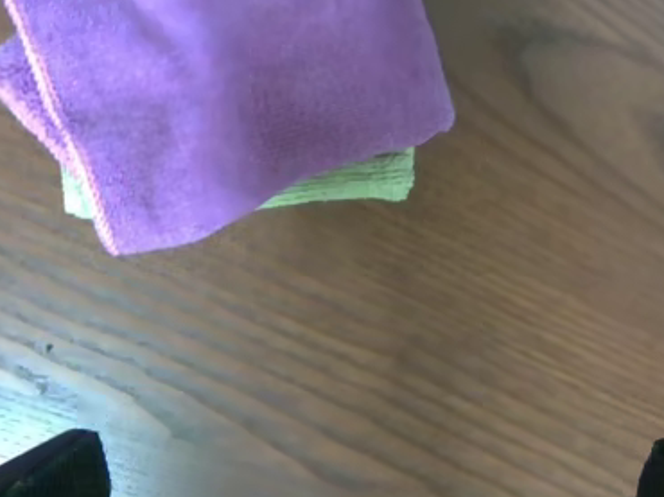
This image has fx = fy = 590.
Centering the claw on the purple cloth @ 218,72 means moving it 0.055 meters left and 0.039 meters up.
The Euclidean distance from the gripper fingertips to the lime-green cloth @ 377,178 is 0.192 meters.
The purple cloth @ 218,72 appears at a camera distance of 0.214 meters.
